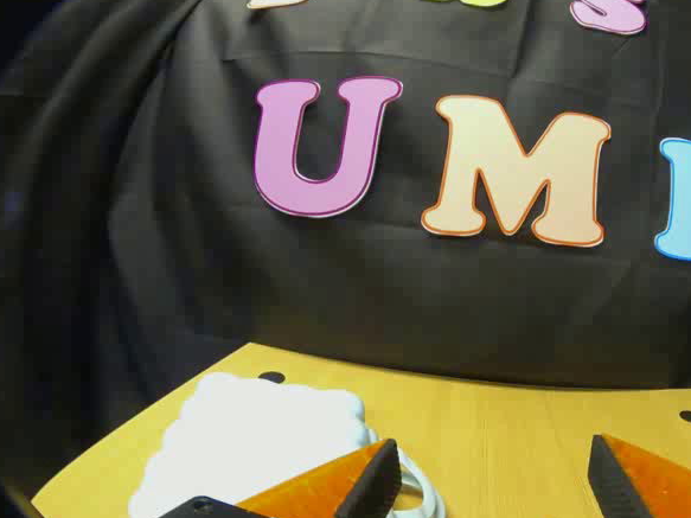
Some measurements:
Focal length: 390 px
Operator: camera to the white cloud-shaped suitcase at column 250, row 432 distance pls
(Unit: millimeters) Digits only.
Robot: 327
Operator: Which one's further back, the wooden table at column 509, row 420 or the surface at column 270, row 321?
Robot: surface at column 270, row 321
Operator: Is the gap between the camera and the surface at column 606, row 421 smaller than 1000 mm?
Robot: Yep
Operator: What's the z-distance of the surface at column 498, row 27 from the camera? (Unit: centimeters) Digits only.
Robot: 59.6
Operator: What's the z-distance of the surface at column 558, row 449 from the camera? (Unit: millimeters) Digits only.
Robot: 430
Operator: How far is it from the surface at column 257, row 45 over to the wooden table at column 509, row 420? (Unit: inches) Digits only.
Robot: 40.8
